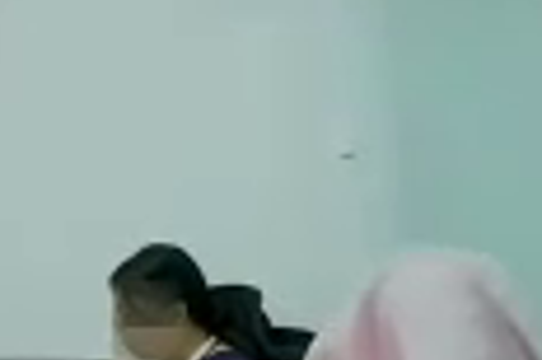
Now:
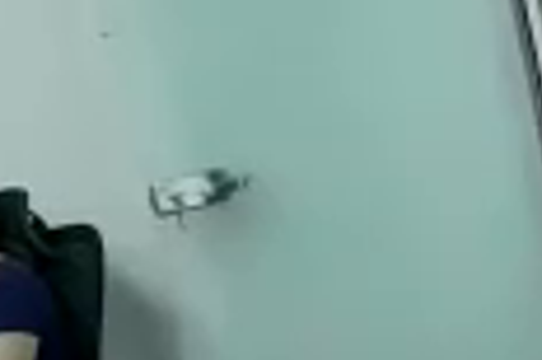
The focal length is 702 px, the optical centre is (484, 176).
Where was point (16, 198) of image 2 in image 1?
[248, 295]
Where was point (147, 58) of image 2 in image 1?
[380, 185]
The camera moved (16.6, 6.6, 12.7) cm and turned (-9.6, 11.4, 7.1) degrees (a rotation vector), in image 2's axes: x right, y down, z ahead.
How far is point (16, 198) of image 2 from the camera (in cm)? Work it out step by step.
In image 1: (248, 295)
Lens distortion: too large to triangulate
Depth ≈ 139.7 cm
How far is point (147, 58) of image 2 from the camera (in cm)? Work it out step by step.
In image 1: (380, 185)
Lens distortion: too large to triangulate
Depth ≈ 154.4 cm
